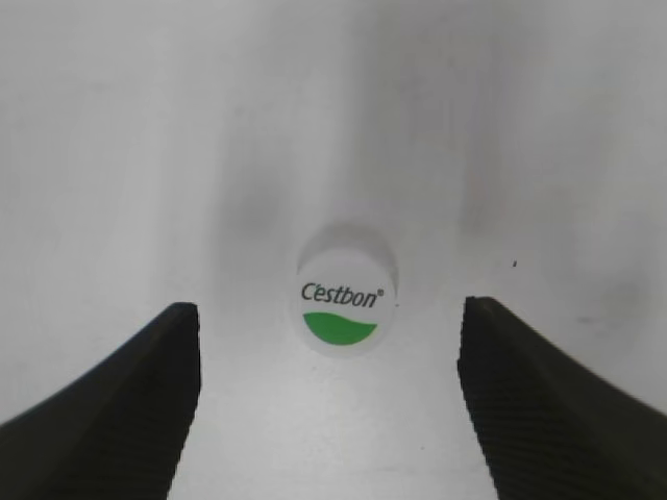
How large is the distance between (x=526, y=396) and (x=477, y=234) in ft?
0.212

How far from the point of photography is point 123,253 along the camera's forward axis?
0.506 ft

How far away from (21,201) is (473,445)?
0.503ft

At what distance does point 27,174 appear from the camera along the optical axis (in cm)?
15.4

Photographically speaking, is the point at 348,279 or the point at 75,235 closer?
the point at 348,279

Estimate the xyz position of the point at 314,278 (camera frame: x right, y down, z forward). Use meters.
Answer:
(-0.006, 0.013, 0.134)

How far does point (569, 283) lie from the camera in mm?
144

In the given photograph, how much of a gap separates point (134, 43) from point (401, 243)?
0.095 meters

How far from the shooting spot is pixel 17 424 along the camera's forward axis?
7.3 centimetres

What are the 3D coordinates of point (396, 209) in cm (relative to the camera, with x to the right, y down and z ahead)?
(1.7, -0.6, 14.6)

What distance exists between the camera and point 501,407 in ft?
0.320

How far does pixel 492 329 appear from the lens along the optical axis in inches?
3.94

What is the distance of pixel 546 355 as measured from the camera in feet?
0.297

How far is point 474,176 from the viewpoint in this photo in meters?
0.143

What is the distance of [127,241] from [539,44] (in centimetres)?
12.9

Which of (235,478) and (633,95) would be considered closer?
(633,95)

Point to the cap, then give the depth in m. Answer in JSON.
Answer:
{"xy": [346, 302], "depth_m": 0.134}
